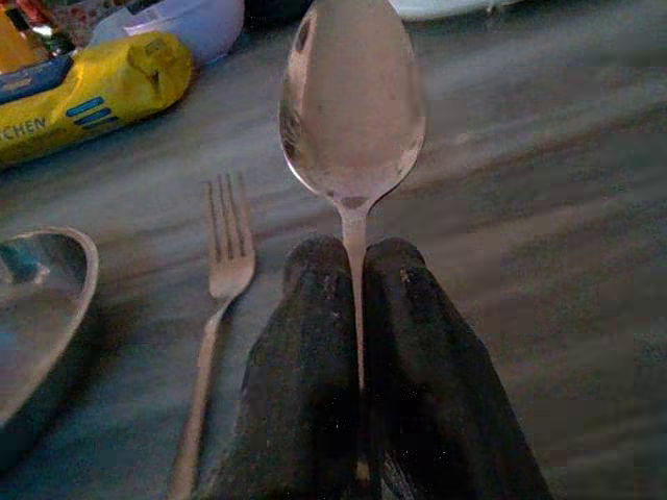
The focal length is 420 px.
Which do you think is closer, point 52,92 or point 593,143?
point 593,143

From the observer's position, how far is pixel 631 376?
0.106m

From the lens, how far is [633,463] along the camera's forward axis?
0.306 ft

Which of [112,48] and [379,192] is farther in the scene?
[112,48]

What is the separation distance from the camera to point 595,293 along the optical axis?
125mm

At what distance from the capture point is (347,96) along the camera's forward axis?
0.365 feet

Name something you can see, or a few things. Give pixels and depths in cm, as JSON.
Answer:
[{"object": "spoon", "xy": [353, 116], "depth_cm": 11.1}]

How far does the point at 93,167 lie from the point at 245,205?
189 millimetres

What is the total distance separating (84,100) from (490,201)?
12.47 inches

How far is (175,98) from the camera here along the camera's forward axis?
14.07 inches

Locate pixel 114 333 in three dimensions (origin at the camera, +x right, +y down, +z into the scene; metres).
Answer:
(-0.092, 0.038, 0.176)

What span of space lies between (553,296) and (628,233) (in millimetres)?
37

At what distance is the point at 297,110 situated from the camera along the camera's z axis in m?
0.114

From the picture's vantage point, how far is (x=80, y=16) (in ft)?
1.520

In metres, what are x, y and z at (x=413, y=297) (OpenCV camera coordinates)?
(0.014, 0.009, 0.069)

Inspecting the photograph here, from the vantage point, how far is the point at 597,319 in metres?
0.119

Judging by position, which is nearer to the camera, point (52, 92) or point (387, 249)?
point (387, 249)

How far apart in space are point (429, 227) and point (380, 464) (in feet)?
0.364
